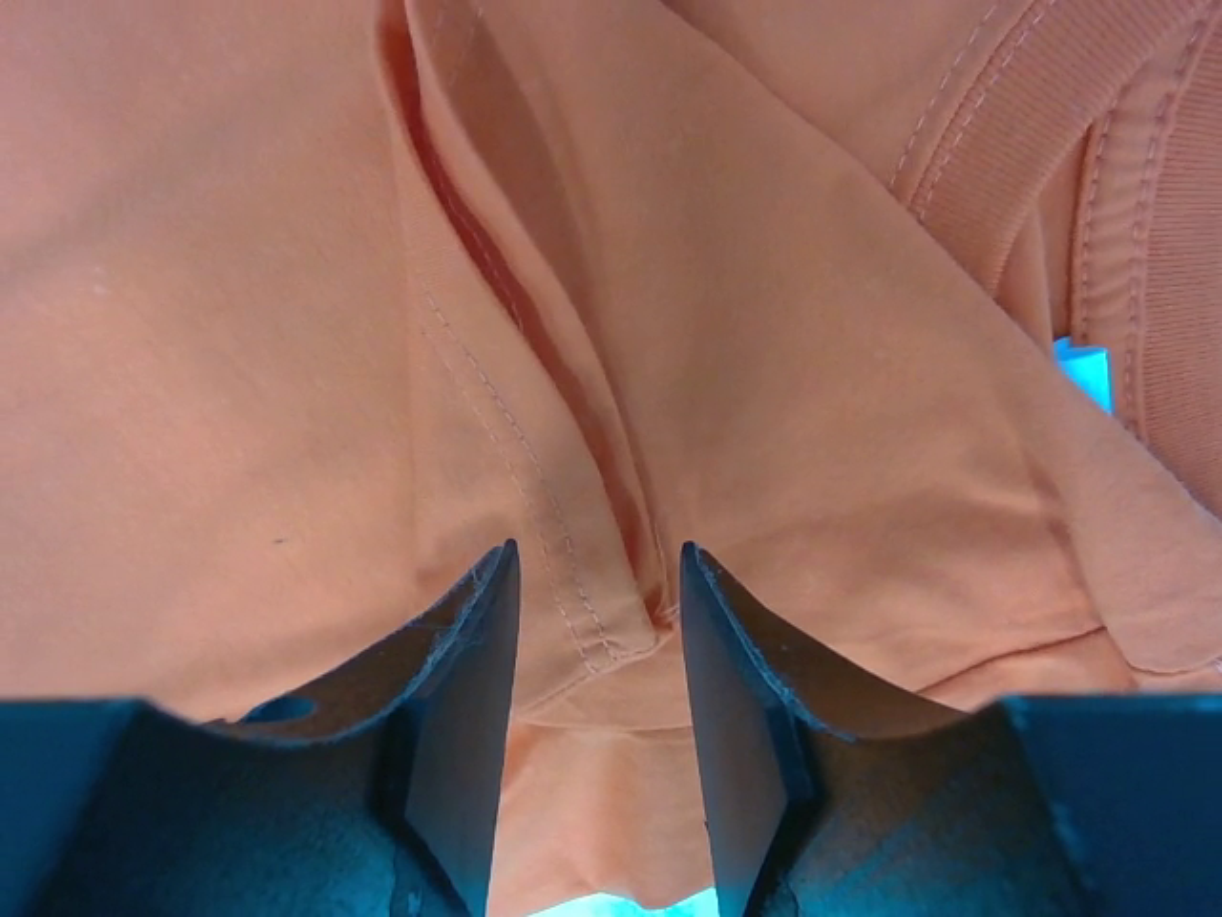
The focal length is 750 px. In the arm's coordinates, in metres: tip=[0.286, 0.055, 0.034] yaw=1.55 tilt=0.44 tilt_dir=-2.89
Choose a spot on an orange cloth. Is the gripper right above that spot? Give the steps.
Orange cloth: at (384, 291)
Spot straight below the gripper: (603, 542)
Error right in the image ~ -0.046 m
Error up in the image ~ 0.049 m
Image right, in the arm's axes = (cos(yaw), sin(yaw)) = (cos(1.55), sin(1.55)) = (0.021, 1.000)
Image up, in the arm's axes = (-sin(yaw), cos(yaw)) = (-1.000, 0.021)
Move = error right * image right + error up * image up = -0.046 * (0.021, 1.000) + 0.049 * (-1.000, 0.021) = (-0.050, -0.045) m
New position = tip + move = (0.286, 0.055) + (-0.050, -0.045) = (0.236, 0.010) m
Distance to move = sqrt((-0.050)**2 + (-0.045)**2) = 0.067 m
Lined up (within 0.02 m)? 0.067 >= 0.02, so no
